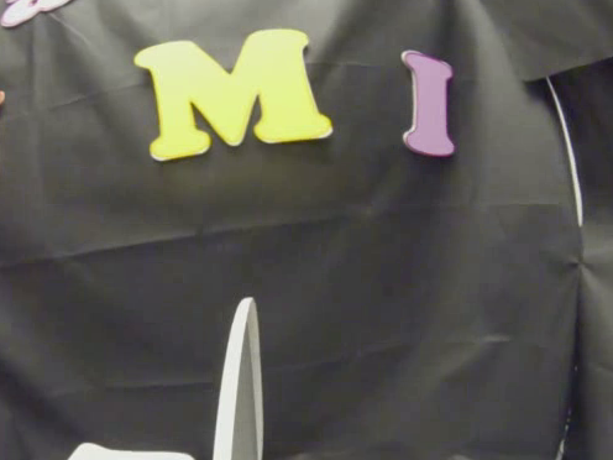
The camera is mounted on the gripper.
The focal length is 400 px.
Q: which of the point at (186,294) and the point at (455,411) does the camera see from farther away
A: The point at (455,411) is further away.
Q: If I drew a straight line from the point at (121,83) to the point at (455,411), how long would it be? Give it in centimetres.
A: About 131 centimetres apart.
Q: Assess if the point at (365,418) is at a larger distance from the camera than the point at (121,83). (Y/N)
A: Y.
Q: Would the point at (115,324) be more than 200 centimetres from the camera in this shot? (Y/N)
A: N.
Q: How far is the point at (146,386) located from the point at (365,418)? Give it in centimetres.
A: Looks like 62 centimetres.
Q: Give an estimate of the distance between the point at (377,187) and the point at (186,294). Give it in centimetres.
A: That's roughly 52 centimetres.
